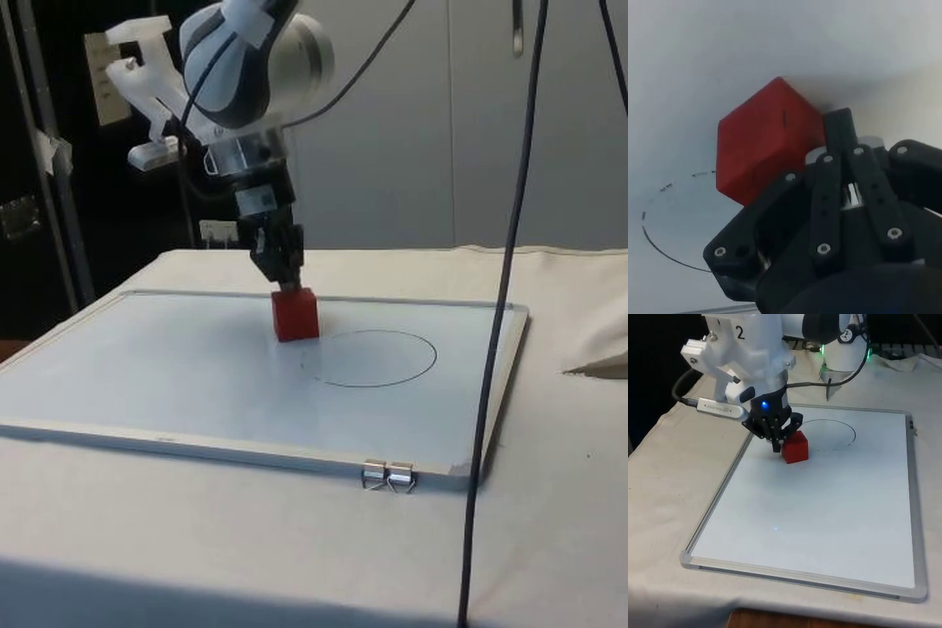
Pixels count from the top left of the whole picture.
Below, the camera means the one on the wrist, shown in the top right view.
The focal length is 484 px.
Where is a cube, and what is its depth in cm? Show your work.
Pixel: (770, 147)
Opposite edges: (715, 179), (812, 105)
Apparent span = √((812 - 715)² + (179 - 105)²) = 122 px
Physical span ≈ 6.6 cm
Distance = focal length × physical span / apparent span = 484 × 6.6 / 122 = 26.2 cm
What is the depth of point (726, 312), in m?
0.508
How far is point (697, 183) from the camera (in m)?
0.330
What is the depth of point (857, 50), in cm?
24.7
